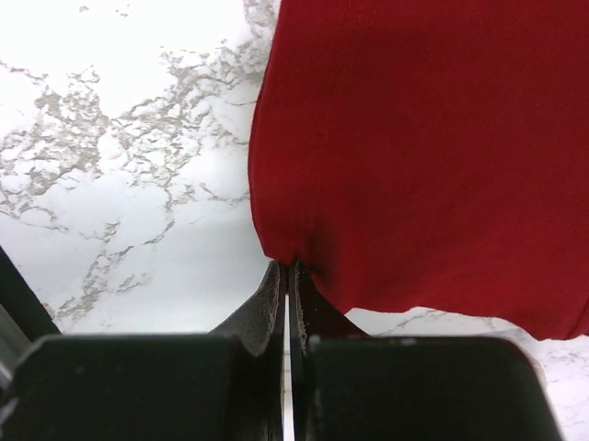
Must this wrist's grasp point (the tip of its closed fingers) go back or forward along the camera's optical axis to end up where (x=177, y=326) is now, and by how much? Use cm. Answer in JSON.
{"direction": "forward", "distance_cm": 2.4}

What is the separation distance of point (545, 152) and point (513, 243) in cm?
4.2

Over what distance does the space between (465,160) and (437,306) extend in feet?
0.250

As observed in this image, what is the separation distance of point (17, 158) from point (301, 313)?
0.354ft

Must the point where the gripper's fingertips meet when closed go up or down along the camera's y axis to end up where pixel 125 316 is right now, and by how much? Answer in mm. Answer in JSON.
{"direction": "down", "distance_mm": 24}

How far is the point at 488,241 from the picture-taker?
0.148 metres

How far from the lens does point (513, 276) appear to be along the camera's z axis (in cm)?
16.0

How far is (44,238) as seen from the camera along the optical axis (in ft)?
0.455

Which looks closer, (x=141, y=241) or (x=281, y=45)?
(x=281, y=45)

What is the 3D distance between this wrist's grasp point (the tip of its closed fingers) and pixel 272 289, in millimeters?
39

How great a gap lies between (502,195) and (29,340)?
22.3cm

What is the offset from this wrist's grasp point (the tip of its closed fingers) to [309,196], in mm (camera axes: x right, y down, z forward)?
(8, -30, -18)

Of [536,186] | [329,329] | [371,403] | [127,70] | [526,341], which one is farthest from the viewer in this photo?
[526,341]

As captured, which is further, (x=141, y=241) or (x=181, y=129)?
(x=141, y=241)

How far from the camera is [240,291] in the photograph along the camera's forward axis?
161mm

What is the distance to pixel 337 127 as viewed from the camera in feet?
0.386

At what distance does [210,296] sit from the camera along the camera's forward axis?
16.2 cm

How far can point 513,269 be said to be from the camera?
158mm

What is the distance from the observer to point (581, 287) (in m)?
0.164

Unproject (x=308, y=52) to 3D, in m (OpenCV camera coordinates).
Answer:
(0.005, -0.048, 0.103)

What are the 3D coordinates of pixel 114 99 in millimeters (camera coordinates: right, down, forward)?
(-55, -37, 110)

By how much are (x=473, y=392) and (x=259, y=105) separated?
0.323ft

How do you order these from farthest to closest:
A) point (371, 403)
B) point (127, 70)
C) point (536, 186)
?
point (536, 186), point (127, 70), point (371, 403)

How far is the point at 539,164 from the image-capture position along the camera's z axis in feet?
0.424

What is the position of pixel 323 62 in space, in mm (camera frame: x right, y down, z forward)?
(9, -47, 104)

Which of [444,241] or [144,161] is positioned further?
[444,241]
